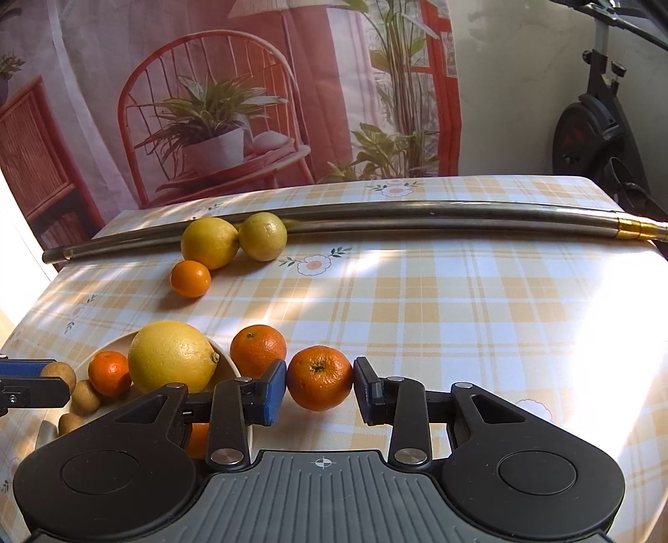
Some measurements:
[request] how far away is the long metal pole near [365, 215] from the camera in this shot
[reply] 11.5in
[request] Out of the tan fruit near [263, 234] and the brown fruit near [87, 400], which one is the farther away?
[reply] the tan fruit
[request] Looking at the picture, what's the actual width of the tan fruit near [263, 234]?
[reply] 1.8in
